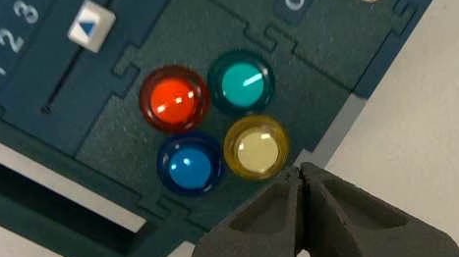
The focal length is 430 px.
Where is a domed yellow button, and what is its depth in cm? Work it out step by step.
Position in the image: (257, 148)
Endpoints: (223, 147), (289, 147)
Size in the image = 289 − 223 = 66 px
Physical size ≈ 3.3 cm
Depth = focal length × physical size ÷ size in the image = 430 × 3.3 ÷ 66 = 21.5 cm
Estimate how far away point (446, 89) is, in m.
0.322
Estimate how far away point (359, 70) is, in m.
0.218
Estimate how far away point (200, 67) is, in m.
0.207
